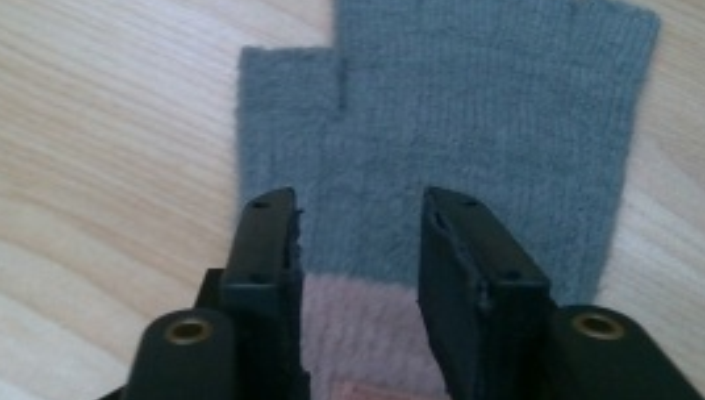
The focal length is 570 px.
closer to viewer the spot at (240, 169) vs the spot at (651, 348) = the spot at (651, 348)
the spot at (61, 1) distance from lens = 174 mm
range to the spot at (322, 285) = 154 mm
the spot at (351, 190) ↔ the spot at (61, 1) distance = 111 mm
the spot at (335, 9) depth (from camera) = 171 mm
